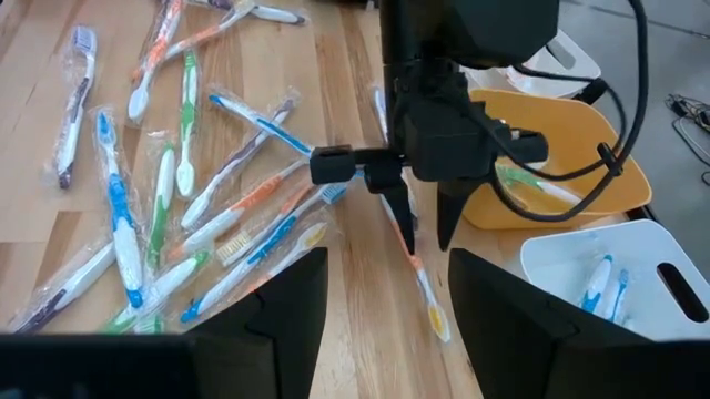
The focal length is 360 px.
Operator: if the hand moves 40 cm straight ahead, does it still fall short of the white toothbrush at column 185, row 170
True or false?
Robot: false
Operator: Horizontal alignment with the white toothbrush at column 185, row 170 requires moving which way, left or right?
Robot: left
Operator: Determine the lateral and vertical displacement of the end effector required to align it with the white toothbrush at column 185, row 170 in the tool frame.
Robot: 15.7 cm to the left, 2.8 cm down
